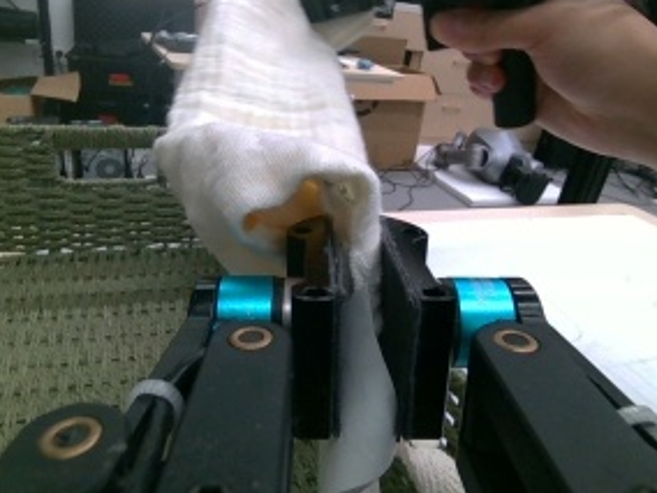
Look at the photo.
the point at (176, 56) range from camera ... 1475 millimeters.
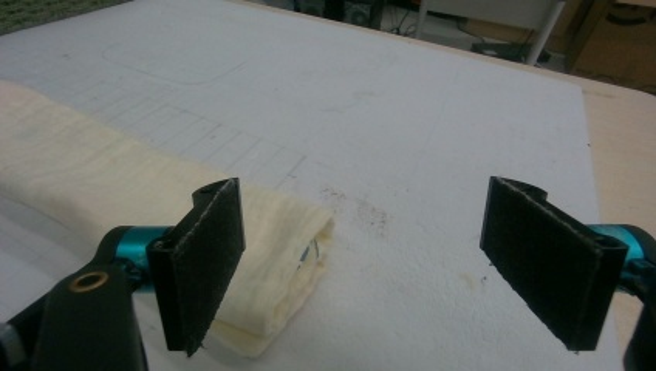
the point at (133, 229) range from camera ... 80 millimeters.
